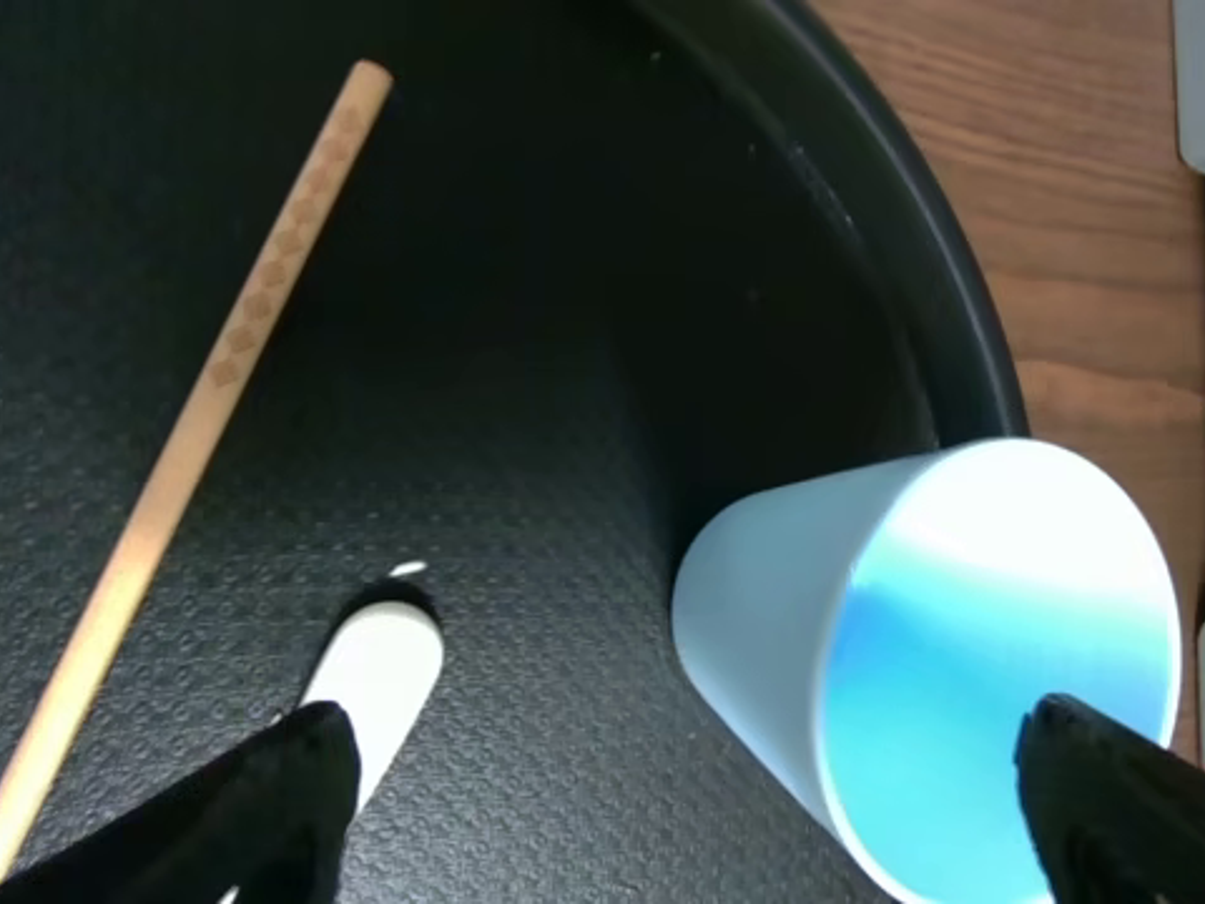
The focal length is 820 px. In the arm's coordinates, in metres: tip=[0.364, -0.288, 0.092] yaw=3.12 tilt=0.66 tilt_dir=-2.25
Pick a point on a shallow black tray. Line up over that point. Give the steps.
Shallow black tray: pixel (638, 317)
Spot straight below the gripper: (500, 623)
Gap right in the picture ~ 0.030 m
Gap up in the picture ~ 0.072 m
Picture right, in the arm's axes = (cos(yaw), sin(yaw)) = (cos(3.12), sin(3.12)) = (-1.000, 0.022)
Picture up, in the arm's axes = (-sin(yaw), cos(yaw)) = (-0.022, -1.000)
Move = gap right * picture right + gap up * picture up = 0.030 * (-1.000, 0.022) + 0.072 * (-0.022, -1.000) = (-0.032, -0.071) m
Goal = tip + move = (0.364, -0.288) + (-0.032, -0.071) = (0.332, -0.359) m
Length of the move = sqrt((-0.032)**2 + (-0.071)**2) = 0.078 m
Lined up to begin with (within 0.02 m)? 0.078 >= 0.02, so no
